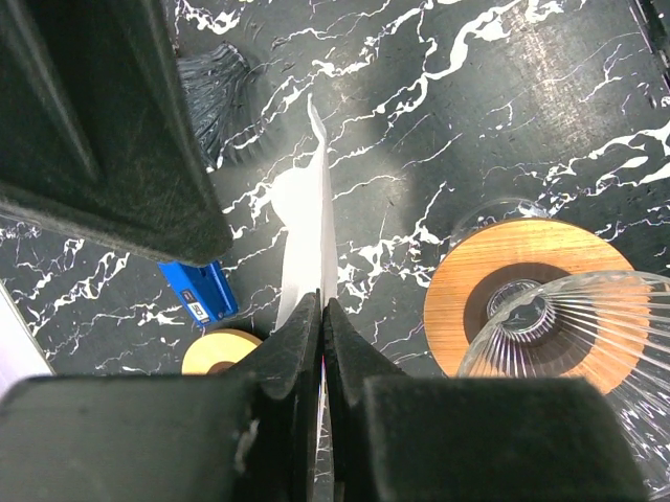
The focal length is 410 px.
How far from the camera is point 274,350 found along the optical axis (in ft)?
0.30

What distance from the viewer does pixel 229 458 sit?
0.108 ft

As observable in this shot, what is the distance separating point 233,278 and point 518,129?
28.8cm

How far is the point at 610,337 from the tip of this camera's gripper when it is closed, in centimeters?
13.7

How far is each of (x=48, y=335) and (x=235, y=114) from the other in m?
0.39

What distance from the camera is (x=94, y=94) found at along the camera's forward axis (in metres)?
0.07

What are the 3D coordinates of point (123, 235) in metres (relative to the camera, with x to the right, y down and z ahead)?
(-0.042, -0.004, 0.083)

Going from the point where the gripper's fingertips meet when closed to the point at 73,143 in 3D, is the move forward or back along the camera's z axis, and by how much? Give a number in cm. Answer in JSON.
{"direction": "back", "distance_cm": 7.5}

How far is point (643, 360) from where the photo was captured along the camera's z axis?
181mm

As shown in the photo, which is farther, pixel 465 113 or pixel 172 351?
pixel 172 351

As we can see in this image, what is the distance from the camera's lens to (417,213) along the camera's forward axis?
1.133 feet

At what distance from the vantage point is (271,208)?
38.6 centimetres

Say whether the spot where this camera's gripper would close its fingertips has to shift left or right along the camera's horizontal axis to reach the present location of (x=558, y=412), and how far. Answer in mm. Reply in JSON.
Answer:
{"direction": "right", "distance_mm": 20}

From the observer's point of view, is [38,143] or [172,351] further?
[172,351]

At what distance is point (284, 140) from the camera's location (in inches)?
14.46

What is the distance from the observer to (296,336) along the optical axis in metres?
0.10

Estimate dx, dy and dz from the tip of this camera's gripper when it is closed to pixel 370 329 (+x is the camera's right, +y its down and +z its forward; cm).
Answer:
(4.1, 5.2, 23.3)

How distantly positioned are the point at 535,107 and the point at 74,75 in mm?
314

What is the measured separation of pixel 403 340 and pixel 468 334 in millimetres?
171

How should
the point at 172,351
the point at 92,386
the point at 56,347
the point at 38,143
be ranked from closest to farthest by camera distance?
1. the point at 92,386
2. the point at 38,143
3. the point at 172,351
4. the point at 56,347

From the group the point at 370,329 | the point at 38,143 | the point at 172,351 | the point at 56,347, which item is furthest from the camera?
the point at 56,347

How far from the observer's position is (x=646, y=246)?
299 millimetres

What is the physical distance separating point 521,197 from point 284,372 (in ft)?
0.97

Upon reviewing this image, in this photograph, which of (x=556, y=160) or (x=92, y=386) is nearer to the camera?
(x=92, y=386)

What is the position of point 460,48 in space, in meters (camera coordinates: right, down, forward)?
(0.101, -0.155, 0.308)

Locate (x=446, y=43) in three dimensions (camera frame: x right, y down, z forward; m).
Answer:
(0.091, -0.160, 0.310)

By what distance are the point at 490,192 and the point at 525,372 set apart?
167 millimetres
